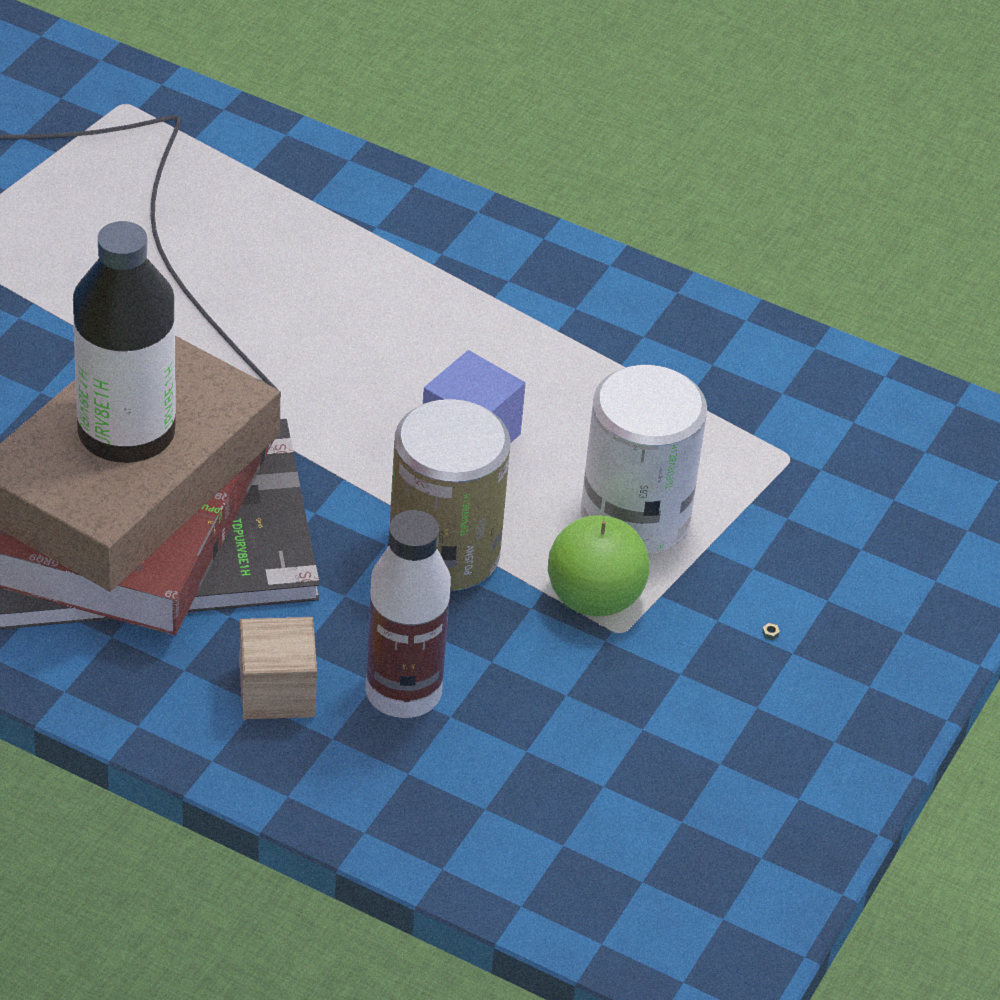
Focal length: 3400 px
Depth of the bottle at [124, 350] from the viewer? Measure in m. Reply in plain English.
From the viewpoint of this photo, the bottle at [124, 350] is 2.08m away.
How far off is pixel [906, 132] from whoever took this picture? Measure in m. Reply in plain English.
The scene depth at pixel [906, 132] is 3.76m.
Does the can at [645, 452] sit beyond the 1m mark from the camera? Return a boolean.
true
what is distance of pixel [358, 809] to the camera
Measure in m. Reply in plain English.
From the viewpoint of this photo, pixel [358, 809] is 2.08m away.
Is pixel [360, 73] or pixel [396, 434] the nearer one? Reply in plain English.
Between pixel [360, 73] and pixel [396, 434], the lens is nearest to pixel [396, 434].
